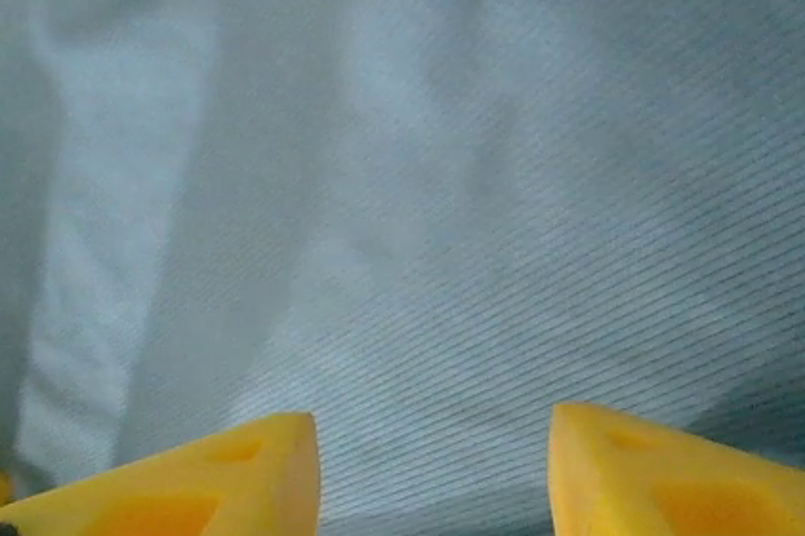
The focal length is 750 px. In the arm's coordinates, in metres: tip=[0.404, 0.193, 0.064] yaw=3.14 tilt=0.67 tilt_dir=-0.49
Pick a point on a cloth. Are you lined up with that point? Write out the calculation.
Cloth: at (420, 75)
Where the gripper would land if lowered vertically: (571, 337)
Error right in the image ≈ -0.029 m
Error up in the image ≈ 0.045 m
Image right, in the arm's axes = (cos(yaw), sin(yaw)) = (cos(3.14), sin(3.14)) = (-1.000, 0.002)
Image up, in the arm's axes = (-sin(yaw), cos(yaw)) = (-0.002, -1.000)
Move = error right × image right + error up × image up = -0.029 × (-1.000, 0.002) + 0.045 × (-0.002, -1.000) = (0.029, -0.045) m
Goal = tip + move = (0.404, 0.193) + (0.029, -0.045) = (0.433, 0.148) m
Distance to move = √(0.029² + (-0.045)²) = 0.054 m
Lined up (within 0.02 m)? 0.054 ≥ 0.02, so no
